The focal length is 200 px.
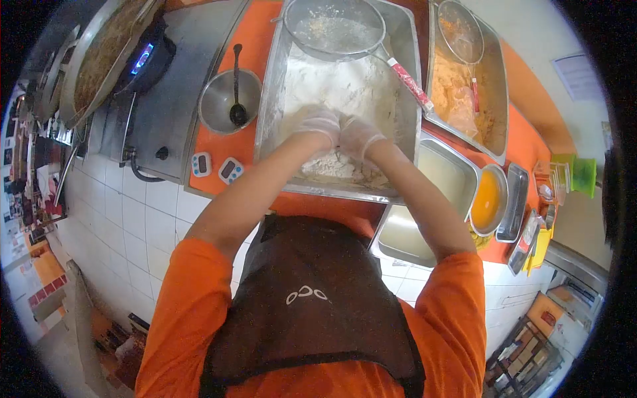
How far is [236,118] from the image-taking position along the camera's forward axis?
483 millimetres

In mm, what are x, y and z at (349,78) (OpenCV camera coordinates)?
(112, -319, 467)

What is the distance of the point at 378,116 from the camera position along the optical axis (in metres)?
0.49

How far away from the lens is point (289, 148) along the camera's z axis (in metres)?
0.32

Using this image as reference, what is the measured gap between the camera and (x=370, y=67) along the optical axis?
0.45m

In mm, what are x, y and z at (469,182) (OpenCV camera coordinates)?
(479, -45, 458)

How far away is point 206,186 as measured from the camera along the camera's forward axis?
516 mm

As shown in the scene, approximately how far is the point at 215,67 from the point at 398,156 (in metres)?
0.56

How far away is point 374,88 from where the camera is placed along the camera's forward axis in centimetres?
47.3

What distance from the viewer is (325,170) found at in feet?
1.53

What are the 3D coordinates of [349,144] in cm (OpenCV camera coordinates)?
(8.5, -10.7, 39.1)

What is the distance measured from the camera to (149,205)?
4.756 feet

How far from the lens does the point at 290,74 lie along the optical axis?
0.45m

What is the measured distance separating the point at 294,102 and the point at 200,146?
28.8 centimetres
